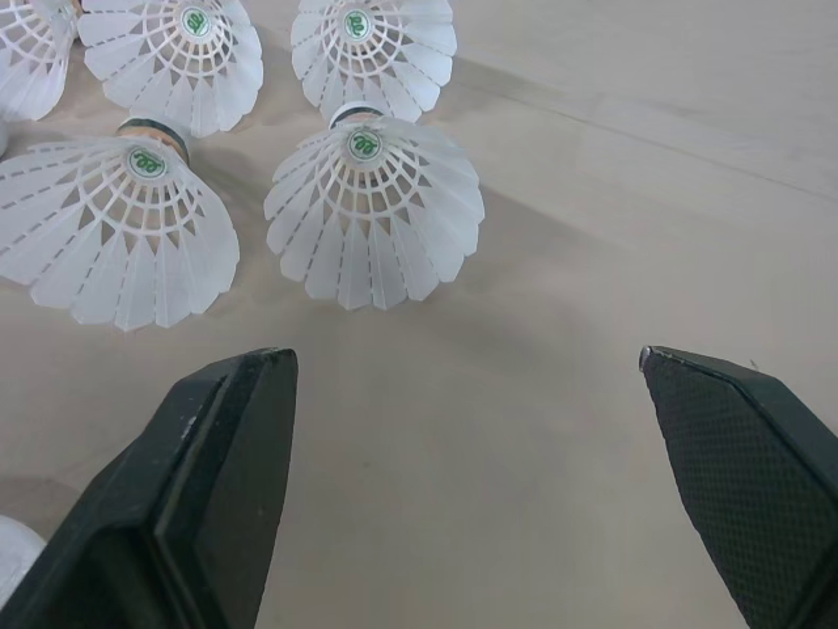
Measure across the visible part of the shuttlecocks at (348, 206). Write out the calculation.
Real size ≈ 7.0 cm
Edge pixels: (272, 182), (476, 246)
Apparent size = √((476 − 272)² + (246 − 182)²) = 214 px
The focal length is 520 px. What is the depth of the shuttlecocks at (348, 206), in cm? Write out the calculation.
Distance from the camera = focal length × real size ÷ apparent size = 520 × 7.0 ÷ 214 = 17.0 cm
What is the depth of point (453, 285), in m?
0.176
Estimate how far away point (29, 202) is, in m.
0.154
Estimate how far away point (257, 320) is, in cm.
16.4
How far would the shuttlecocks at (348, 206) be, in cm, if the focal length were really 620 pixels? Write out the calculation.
Distance from the camera = focal length × real size ÷ apparent size = 620 × 7.0 ÷ 214 = 20.3 cm
